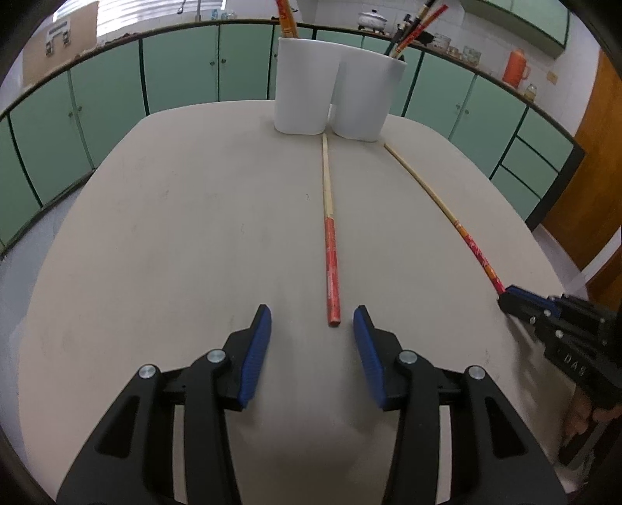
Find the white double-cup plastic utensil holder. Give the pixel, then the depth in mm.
(336,97), 241 millimeters
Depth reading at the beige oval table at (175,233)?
151 millimeters
